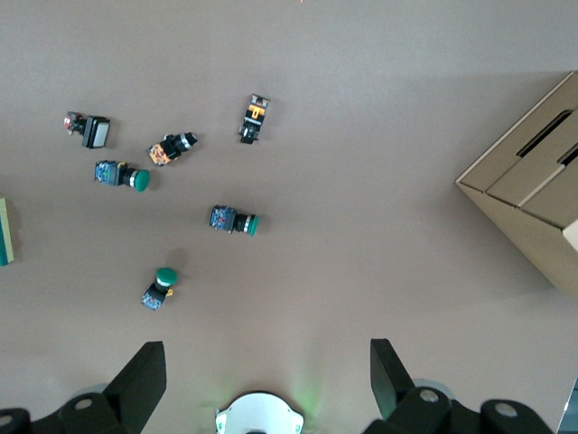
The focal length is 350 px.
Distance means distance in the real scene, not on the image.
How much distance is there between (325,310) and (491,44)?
52.9 centimetres

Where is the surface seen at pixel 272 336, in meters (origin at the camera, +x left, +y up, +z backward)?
(0.038, -0.236, -0.696)

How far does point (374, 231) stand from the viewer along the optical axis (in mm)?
629

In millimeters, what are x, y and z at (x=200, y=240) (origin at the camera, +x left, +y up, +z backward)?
(165, -41, -632)

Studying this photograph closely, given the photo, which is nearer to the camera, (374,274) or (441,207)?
(441,207)

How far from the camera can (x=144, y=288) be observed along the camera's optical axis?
0.661 m

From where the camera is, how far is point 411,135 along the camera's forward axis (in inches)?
22.72

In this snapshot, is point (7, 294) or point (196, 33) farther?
point (7, 294)

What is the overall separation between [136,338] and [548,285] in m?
0.814

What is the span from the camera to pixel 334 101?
560 mm

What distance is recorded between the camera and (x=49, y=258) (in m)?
0.639

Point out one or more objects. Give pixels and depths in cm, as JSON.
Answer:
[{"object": "load switch", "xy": [4, 232], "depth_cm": 60.7}]

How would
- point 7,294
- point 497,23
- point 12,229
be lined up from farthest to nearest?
point 7,294
point 12,229
point 497,23

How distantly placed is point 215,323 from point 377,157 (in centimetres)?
43.7

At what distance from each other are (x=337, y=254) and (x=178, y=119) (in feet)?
1.178

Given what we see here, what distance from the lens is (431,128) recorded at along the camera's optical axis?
574mm

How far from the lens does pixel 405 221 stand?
0.624m

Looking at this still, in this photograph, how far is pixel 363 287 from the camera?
664 mm
